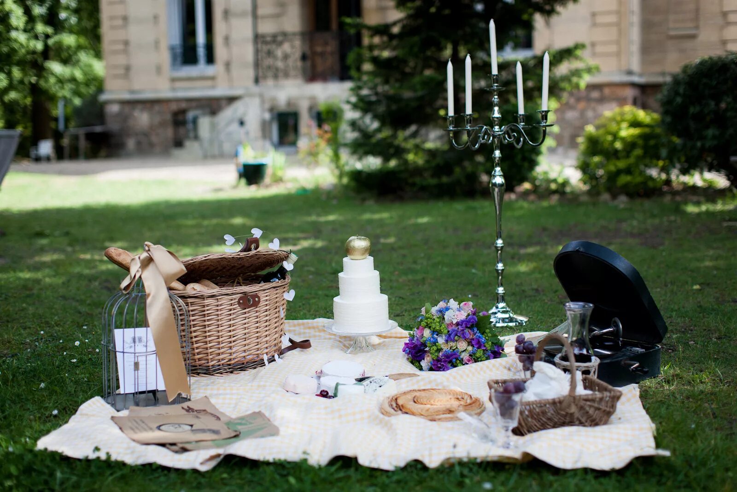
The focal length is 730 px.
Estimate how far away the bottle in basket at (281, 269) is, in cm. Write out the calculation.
Edge pixels: (261, 282), (295, 253)
Physical size ≈ 25.7 cm
Size in pixels = √((295 − 261)² + (282 − 253)²) = 45 px
Depth = focal length × physical size ÷ size in pixels = 730 × 25.7 ÷ 45 = 416.9 cm
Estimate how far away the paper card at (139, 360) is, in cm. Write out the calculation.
Edge pixels: (135, 327), (142, 391)
Physical size ≈ 31.7 cm
Size in pixels = √((142 − 135)² + (391 − 327)²) = 64 px
Depth = focal length × physical size ÷ size in pixels = 730 × 31.7 ÷ 64 = 361.6 cm
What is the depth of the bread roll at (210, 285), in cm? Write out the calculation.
Edge pixels: (198, 281), (219, 287)
Physical size ≈ 12.2 cm
Size in pixels = √((219 − 198)² + (287 − 281)²) = 22 px
Depth = focal length × physical size ÷ size in pixels = 730 × 12.2 ÷ 22 = 404.8 cm
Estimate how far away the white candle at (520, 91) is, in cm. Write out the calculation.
Edge pixels: (518, 61), (521, 114)
Physical size ≈ 32.5 cm
Size in pixels = √((521 − 518)² + (114 − 61)²) = 53 px
Depth = focal length × physical size ÷ size in pixels = 730 × 32.5 ÷ 53 = 447.6 cm
